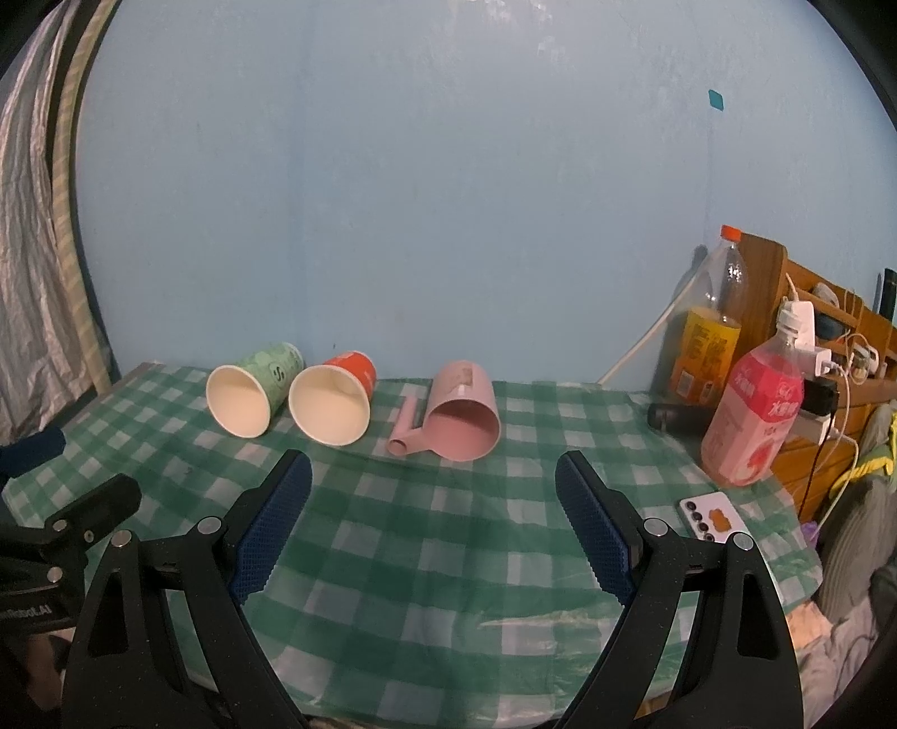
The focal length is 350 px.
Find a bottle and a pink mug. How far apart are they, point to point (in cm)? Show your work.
Bottle: at (711, 330), depth ≈ 33.6 cm
Pink mug: at (462, 426), depth ≈ 36.3 cm
Gap across the image ≈ 34.1 cm
Depth gap = 36.3 - 33.6 = 2.7 cm
Straight-line distance = √(gap across the image² + depth gap²) = √(34.1² + 2.7²) = 34.2 cm
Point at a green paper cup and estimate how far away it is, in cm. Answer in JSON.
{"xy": [244, 393], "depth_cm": 37.3}
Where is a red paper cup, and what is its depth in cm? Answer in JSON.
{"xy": [331, 396], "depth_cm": 36.4}
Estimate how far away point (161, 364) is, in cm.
49.7
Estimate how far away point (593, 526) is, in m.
0.080
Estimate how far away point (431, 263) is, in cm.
41.2
